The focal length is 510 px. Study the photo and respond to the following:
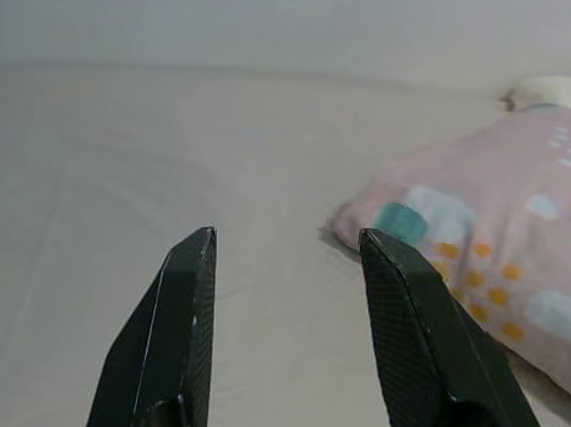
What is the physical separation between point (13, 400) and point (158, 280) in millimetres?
429

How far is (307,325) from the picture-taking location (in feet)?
1.62

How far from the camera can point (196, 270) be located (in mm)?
88

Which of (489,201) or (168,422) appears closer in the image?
(168,422)

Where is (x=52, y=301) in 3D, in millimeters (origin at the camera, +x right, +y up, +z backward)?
(-237, -90, -503)

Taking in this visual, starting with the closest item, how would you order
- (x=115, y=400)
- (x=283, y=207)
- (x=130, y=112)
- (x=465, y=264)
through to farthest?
(x=115, y=400), (x=465, y=264), (x=283, y=207), (x=130, y=112)

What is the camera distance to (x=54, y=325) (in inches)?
18.99

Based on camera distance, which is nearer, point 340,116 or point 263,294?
point 263,294

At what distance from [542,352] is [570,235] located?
0.326 ft

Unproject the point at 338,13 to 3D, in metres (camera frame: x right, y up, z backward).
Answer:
(0.090, 0.344, -0.852)

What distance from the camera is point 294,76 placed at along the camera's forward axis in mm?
905

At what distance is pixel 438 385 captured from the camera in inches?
2.86

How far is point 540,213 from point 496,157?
0.09m

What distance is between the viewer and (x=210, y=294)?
96 mm

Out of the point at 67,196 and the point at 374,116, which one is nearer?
the point at 67,196

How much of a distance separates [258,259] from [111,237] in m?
0.17

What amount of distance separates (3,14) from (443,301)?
3.233ft

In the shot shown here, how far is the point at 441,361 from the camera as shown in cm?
7.5

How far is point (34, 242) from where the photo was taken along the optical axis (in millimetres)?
564

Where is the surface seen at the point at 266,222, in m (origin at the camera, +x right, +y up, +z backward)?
(-0.024, -0.010, -0.599)

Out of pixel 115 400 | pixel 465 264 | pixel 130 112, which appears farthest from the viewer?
pixel 130 112

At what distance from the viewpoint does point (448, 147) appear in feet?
1.88

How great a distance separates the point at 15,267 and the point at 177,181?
0.730 ft
